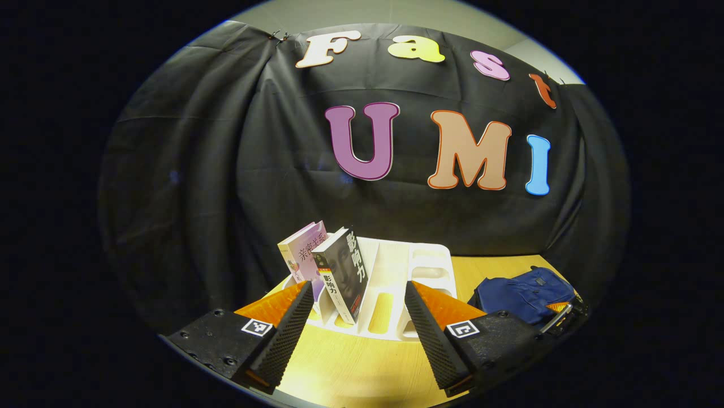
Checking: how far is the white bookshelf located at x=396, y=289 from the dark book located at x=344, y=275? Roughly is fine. 241mm
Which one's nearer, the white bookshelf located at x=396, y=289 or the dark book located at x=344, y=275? The dark book
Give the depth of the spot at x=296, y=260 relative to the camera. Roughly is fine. 325mm
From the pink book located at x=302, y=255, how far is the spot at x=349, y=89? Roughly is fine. 605mm
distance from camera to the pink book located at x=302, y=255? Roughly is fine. 349mm
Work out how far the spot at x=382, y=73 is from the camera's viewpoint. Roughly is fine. 475mm
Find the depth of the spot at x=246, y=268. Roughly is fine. 635mm
